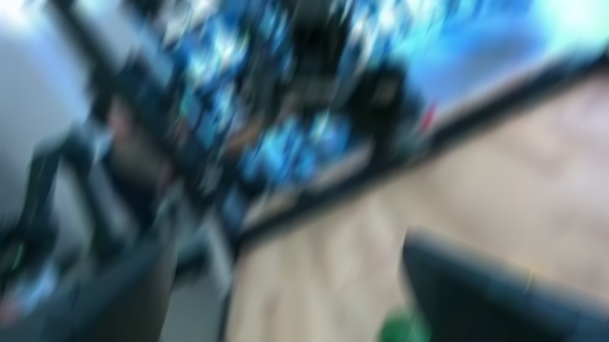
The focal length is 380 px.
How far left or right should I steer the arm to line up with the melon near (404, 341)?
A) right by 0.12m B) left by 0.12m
A
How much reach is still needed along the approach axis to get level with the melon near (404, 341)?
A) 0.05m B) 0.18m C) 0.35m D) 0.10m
B
